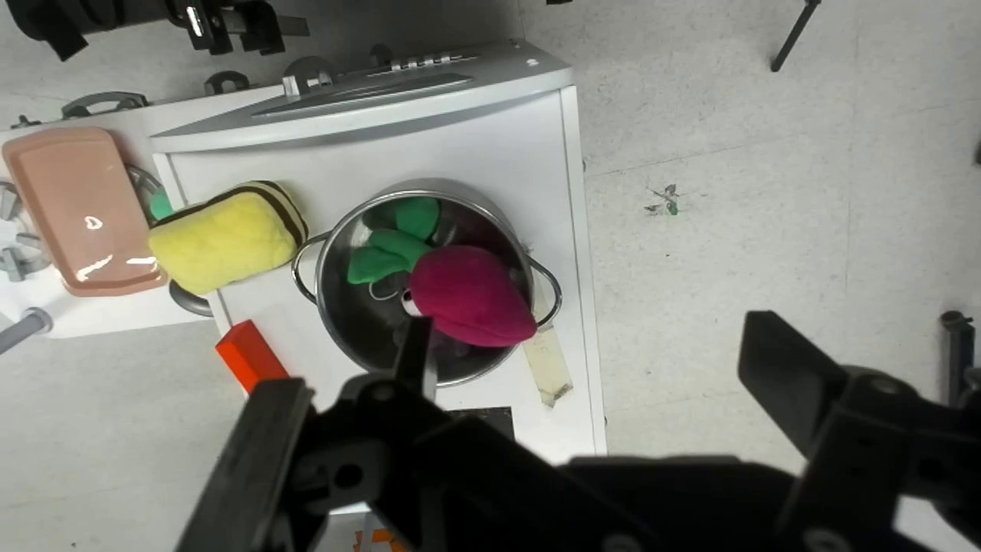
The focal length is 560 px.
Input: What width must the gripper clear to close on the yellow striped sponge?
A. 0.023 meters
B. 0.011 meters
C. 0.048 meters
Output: C
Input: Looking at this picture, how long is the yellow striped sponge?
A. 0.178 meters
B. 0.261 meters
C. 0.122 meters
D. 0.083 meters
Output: D
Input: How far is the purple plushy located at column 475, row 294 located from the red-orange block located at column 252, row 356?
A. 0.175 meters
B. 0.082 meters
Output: A
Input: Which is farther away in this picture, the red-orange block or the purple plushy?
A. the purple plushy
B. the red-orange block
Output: B
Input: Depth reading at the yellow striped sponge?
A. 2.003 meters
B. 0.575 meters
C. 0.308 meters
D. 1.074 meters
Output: C
